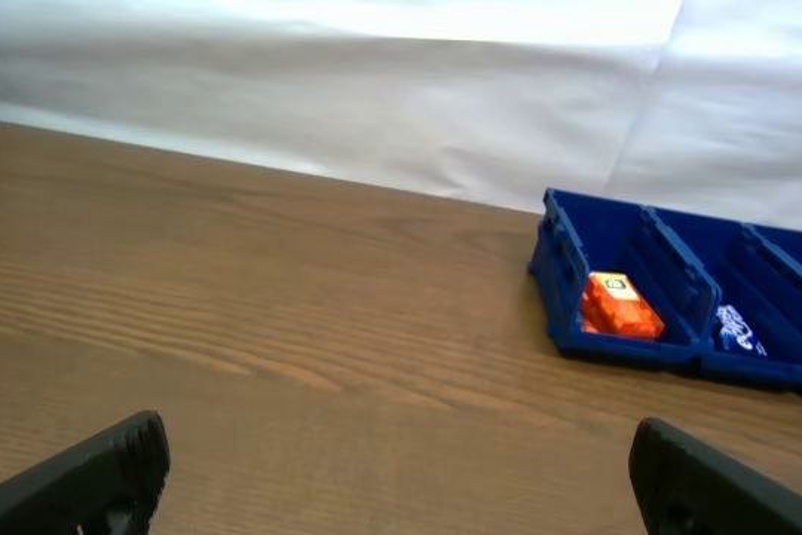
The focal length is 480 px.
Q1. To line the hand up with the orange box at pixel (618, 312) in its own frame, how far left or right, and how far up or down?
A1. 161 mm right, 121 mm down

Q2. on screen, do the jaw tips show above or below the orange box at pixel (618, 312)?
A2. Below

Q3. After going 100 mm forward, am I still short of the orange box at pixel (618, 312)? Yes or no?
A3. Yes

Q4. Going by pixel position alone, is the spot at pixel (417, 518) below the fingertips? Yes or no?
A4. Yes

